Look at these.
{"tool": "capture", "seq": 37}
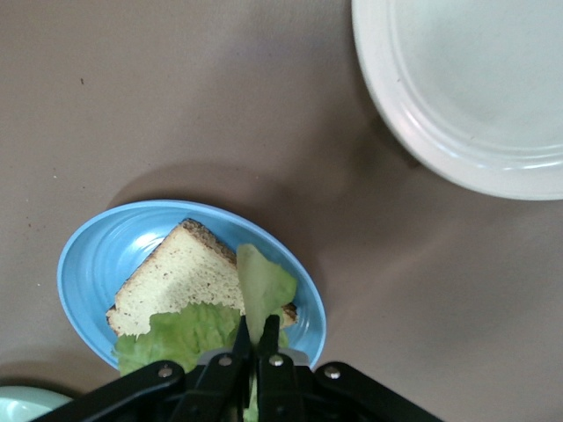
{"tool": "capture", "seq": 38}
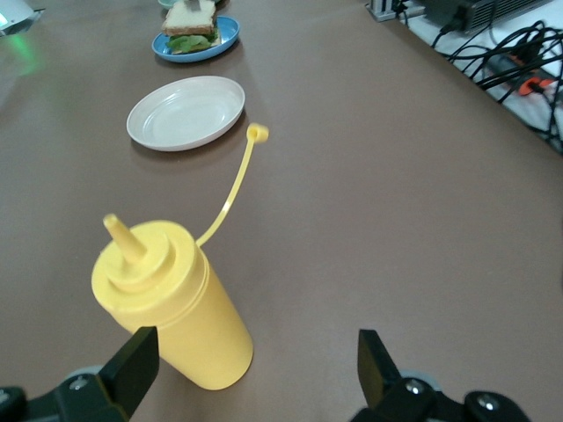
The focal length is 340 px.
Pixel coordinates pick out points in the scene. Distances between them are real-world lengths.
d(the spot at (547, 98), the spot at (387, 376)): 55.4cm.
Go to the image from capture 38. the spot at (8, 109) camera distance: 70.3cm.
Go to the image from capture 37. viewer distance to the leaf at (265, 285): 16.5cm.
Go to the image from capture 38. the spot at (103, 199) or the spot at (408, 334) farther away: The spot at (103, 199).
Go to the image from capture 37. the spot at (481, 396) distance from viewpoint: 28.6cm.
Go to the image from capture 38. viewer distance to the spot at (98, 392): 9.9cm.
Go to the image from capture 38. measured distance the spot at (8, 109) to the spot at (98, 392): 83.9cm.
